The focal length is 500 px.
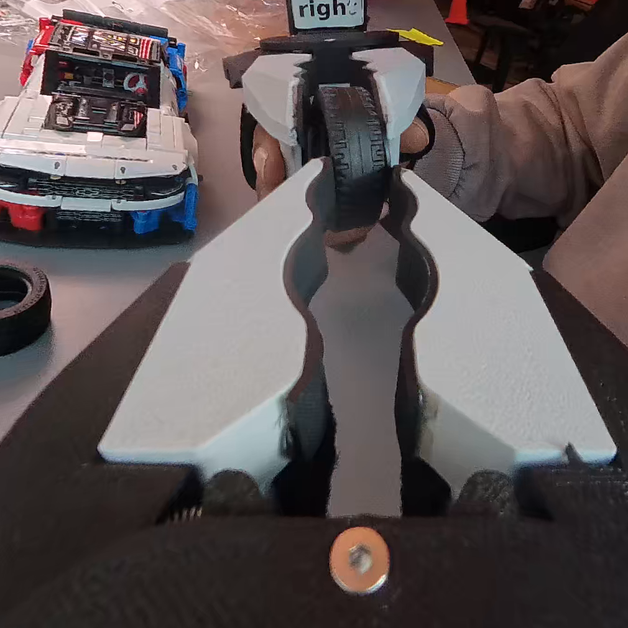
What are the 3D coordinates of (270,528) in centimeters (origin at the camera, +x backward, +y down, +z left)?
(-5.9, 2.1, 0.4)

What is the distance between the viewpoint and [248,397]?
7.5 cm

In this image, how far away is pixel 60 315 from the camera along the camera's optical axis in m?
0.263

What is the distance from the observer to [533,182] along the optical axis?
14.04 inches

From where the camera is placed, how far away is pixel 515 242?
15.20 inches

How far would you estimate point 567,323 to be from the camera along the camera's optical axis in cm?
8.1

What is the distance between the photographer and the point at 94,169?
0.921 feet

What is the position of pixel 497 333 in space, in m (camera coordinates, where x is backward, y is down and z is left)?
(-0.081, 0.002, -0.030)

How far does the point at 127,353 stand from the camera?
83 millimetres

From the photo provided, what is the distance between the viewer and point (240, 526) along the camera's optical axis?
2.34 inches

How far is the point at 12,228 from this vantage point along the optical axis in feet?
0.945
